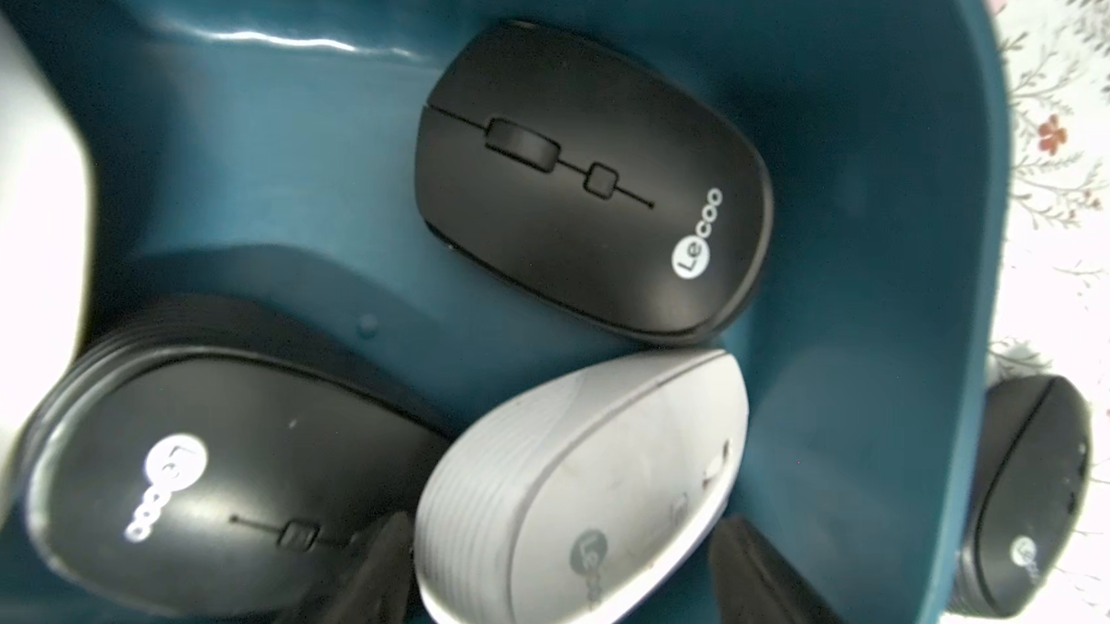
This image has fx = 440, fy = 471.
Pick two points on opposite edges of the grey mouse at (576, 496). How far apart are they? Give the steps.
Actual size ≈ 8.9 cm
Edge pixels: (433, 619), (736, 360)
Apparent size = √((736 − 433)² + (619 − 360)²) = 399 px
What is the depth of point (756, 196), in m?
0.104
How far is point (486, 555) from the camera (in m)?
0.080
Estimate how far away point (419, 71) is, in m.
0.112
